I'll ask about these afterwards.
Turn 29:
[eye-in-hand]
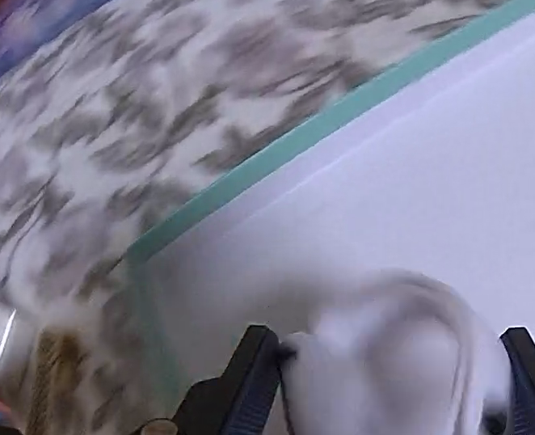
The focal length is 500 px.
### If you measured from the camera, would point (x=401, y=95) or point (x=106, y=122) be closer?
point (x=401, y=95)

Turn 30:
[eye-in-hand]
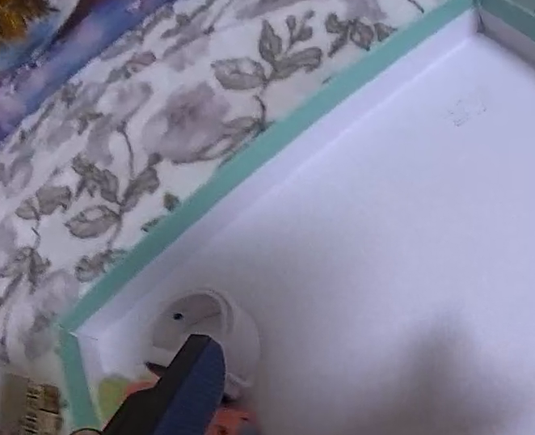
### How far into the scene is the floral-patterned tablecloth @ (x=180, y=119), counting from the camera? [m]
0.33

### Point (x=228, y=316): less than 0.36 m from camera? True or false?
true

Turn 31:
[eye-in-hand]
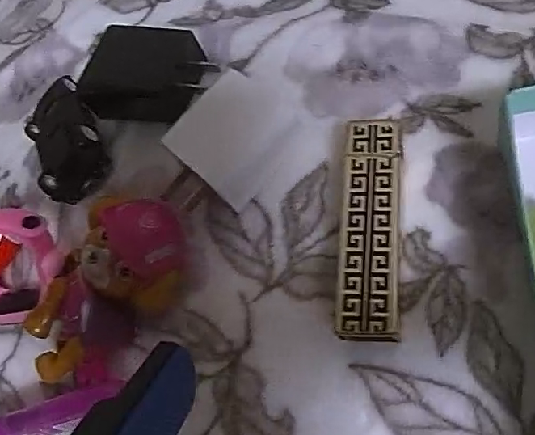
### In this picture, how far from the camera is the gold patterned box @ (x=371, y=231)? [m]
0.16

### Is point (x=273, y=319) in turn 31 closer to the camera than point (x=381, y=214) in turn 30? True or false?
true

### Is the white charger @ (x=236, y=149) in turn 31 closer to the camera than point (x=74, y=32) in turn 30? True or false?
true

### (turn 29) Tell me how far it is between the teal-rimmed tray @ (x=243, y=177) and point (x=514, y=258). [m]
0.12

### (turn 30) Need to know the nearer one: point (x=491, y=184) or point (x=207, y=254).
point (x=491, y=184)

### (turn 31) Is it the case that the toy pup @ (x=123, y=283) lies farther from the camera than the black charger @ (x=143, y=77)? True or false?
false

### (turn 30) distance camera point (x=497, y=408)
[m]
0.16

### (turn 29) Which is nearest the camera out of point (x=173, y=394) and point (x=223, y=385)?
point (x=223, y=385)

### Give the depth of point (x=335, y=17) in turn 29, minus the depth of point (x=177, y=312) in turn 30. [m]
0.04

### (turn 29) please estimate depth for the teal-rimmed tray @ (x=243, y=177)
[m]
0.23

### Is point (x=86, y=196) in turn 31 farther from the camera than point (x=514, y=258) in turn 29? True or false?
true

